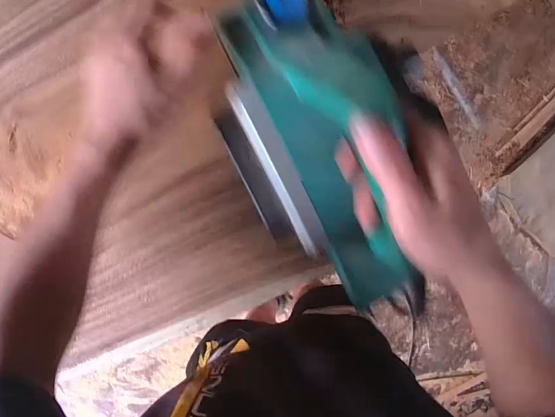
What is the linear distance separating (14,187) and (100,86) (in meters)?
0.18

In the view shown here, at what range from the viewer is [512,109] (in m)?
1.42

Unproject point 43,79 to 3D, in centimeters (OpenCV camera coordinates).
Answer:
(-25.1, -13.1, 35.5)

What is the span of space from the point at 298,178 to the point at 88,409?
5.196ft

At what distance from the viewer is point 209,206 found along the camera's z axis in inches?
15.39

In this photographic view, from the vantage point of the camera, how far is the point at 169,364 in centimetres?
138.6

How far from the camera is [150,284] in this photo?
15.39 inches

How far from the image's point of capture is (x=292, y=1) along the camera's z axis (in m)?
0.27

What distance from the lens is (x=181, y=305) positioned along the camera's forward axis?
39.7 centimetres

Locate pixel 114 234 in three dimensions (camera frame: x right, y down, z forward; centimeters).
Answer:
(-16.4, 2.9, 37.8)

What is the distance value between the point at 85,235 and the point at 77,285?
45 mm

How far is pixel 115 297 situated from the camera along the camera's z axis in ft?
1.27

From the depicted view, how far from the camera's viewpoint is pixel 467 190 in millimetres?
221

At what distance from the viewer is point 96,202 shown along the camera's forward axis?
0.966ft

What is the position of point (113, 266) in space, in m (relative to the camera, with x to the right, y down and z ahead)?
(-0.167, 0.063, 0.383)
